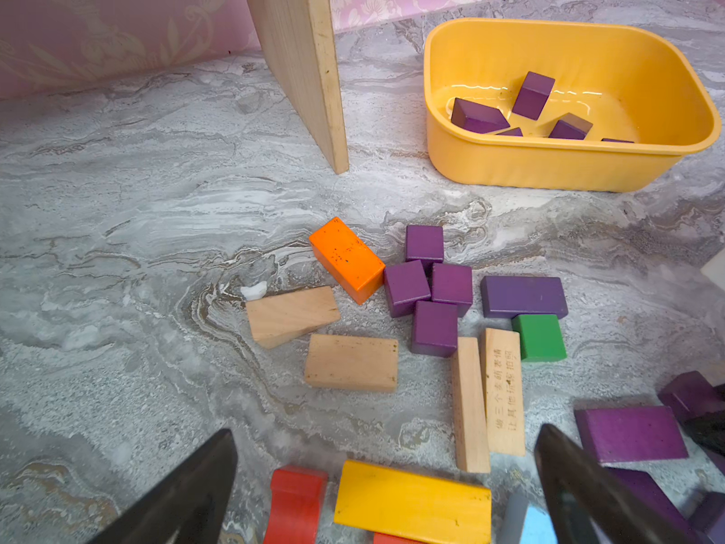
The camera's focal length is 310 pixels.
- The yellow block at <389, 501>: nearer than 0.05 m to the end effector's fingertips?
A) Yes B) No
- B)
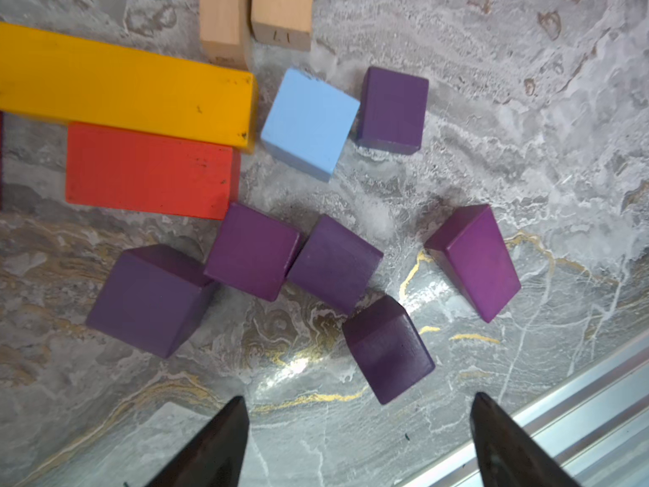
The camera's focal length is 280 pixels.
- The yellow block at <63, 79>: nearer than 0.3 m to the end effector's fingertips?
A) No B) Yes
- B)
